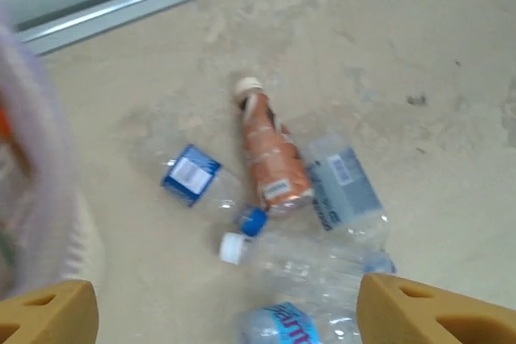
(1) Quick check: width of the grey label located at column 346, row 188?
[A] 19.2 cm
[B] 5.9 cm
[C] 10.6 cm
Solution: B
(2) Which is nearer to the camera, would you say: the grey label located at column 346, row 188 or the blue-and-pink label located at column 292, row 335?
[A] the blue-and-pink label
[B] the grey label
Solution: A
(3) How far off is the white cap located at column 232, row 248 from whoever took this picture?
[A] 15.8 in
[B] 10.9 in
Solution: A
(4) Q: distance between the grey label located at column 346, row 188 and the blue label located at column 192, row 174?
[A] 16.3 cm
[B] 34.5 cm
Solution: A
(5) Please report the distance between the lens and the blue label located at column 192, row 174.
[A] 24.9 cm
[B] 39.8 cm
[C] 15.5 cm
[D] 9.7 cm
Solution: B
